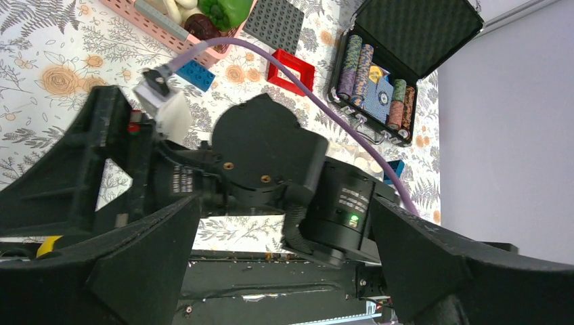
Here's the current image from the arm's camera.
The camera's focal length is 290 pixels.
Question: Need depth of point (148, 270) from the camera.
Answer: ~9.4 centimeters.

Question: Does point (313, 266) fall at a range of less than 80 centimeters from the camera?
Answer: Yes.

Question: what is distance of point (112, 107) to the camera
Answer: ~19.4 centimeters.

